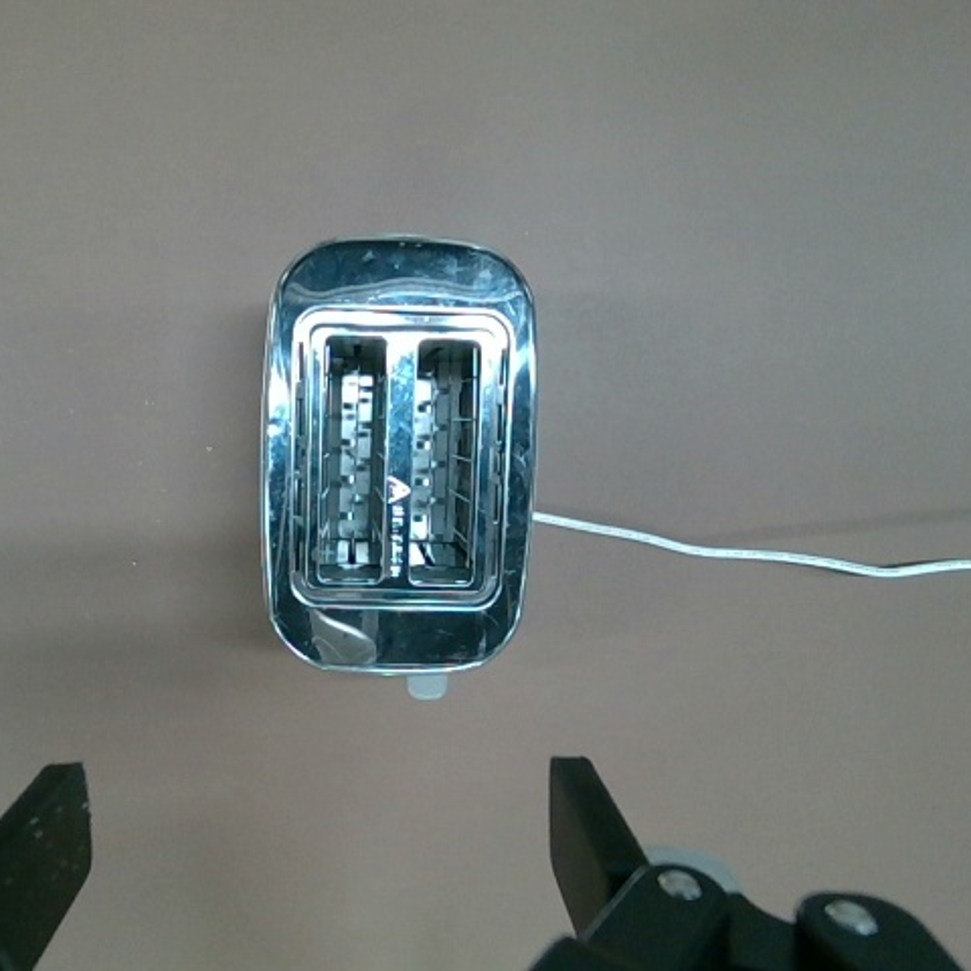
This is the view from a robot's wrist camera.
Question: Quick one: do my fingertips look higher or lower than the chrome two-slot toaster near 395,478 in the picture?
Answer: Lower

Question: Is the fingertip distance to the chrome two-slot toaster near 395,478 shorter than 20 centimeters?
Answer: No

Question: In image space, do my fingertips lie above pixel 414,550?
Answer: No

